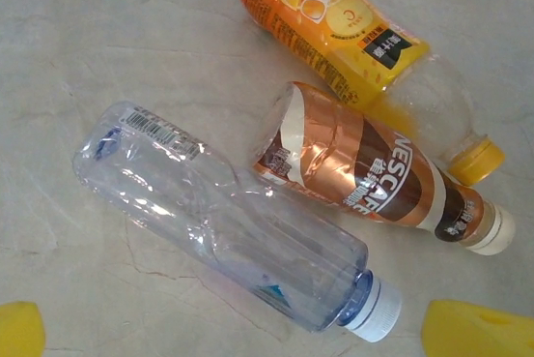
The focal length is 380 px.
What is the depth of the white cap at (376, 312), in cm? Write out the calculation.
Actual span ≈ 3.0 cm
Opposite edges: (362, 338), (391, 287)
Apparent span = sqrt((391 - 362)^2 + (338 - 287)^2) = 59 px
Depth = focal length * actual span / apparent span = 380 * 3.0 / 59 = 19.3 cm
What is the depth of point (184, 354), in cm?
20.4
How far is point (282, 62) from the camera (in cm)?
28.8
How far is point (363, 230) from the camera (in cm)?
24.6
